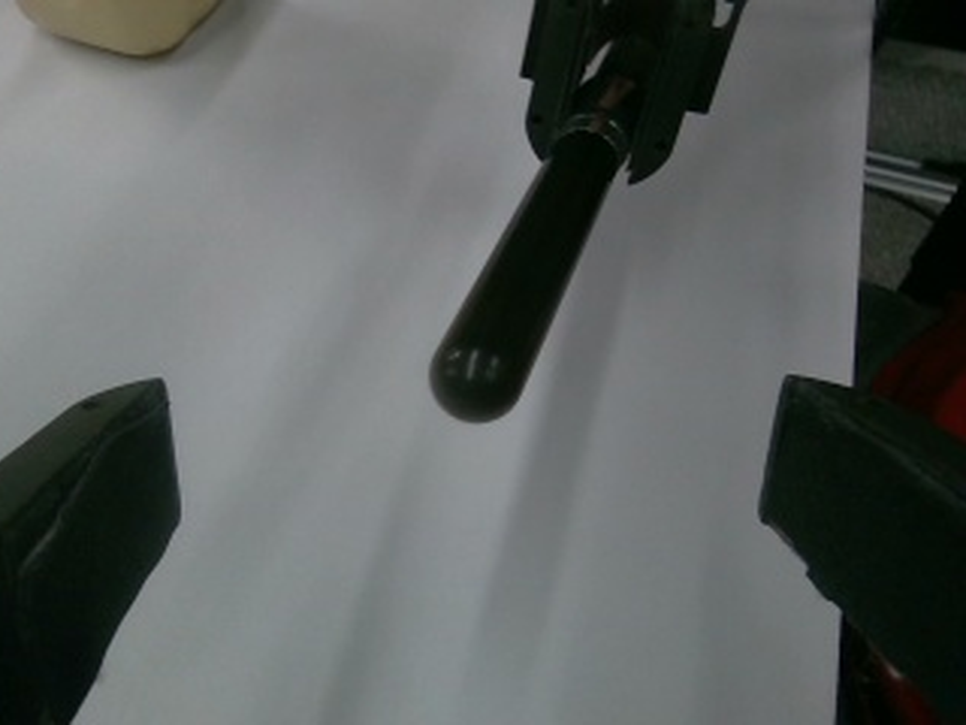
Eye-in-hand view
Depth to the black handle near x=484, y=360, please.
10.8 cm
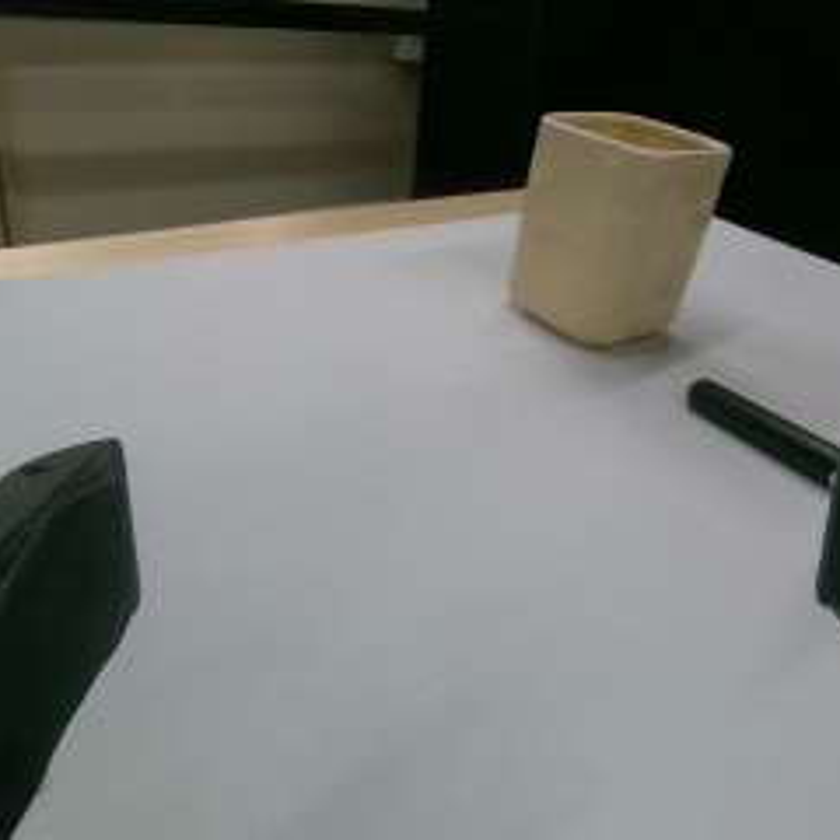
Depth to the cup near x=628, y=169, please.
36.1 cm
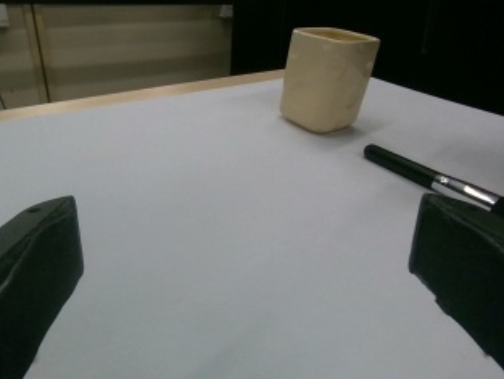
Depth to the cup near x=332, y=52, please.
36.9 cm
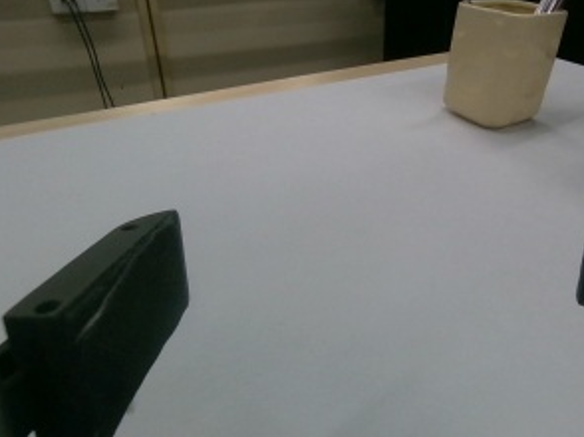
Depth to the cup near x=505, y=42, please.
37.9 cm
